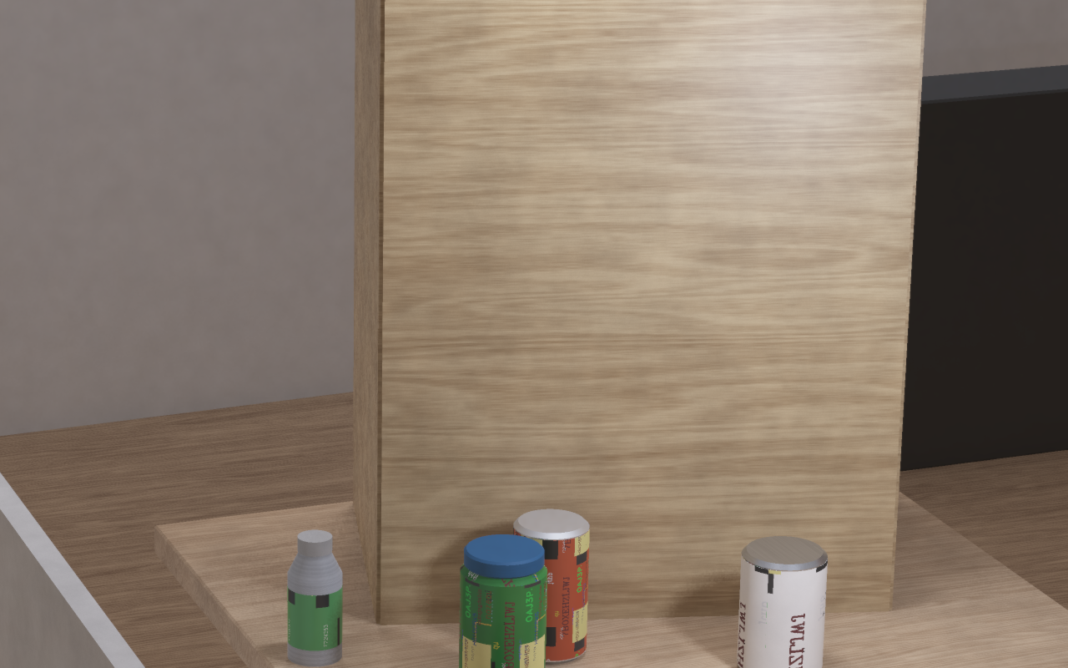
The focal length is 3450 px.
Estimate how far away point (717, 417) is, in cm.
304.2
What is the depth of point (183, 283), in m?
5.651
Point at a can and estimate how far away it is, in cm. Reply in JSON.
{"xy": [782, 604], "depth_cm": 293.4}
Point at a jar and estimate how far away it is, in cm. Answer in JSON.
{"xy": [502, 603], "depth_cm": 287.4}
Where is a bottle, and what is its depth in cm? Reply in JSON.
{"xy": [314, 602], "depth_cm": 295.6}
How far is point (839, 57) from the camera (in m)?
2.952
